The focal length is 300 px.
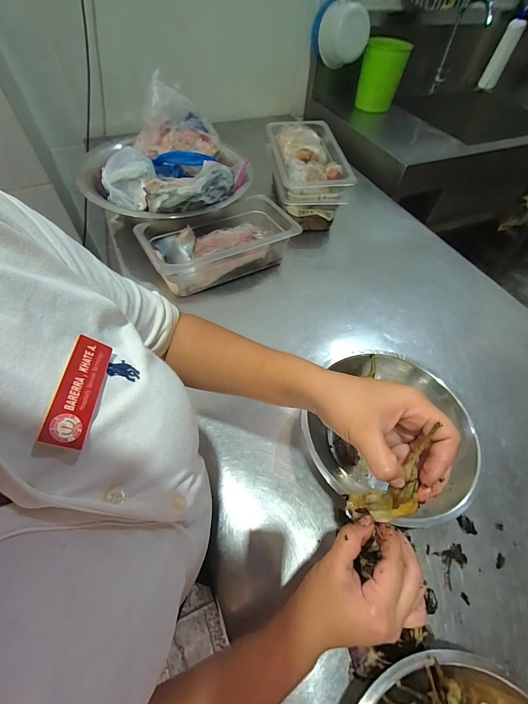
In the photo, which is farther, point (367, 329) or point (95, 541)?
point (367, 329)

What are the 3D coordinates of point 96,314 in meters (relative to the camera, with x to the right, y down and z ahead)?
(-0.113, -0.025, 0.205)

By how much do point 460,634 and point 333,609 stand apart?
0.821 ft

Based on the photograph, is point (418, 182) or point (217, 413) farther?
point (418, 182)

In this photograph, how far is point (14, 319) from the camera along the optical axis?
0.16 metres

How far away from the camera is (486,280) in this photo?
724 millimetres

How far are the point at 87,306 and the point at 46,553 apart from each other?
13.9 centimetres

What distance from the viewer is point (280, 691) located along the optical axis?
0.23 meters

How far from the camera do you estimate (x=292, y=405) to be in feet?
0.95

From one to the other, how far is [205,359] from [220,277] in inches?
14.63

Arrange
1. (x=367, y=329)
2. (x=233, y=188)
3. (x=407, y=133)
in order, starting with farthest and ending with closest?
(x=407, y=133) → (x=233, y=188) → (x=367, y=329)

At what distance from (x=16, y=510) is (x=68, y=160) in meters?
1.33

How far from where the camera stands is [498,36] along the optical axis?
1498mm

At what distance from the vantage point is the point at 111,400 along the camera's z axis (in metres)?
0.19

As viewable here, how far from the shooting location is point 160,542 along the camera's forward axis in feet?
0.63

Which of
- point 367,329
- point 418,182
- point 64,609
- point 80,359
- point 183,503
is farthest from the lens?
point 418,182

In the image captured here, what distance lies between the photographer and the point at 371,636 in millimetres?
212

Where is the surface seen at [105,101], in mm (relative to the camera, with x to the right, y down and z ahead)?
(-502, -792, 955)

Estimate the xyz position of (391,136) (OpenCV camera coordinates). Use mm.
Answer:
(494, -837, 1171)

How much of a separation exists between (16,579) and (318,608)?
0.20 m

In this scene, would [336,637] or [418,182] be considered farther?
[418,182]

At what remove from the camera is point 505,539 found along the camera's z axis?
0.41 meters
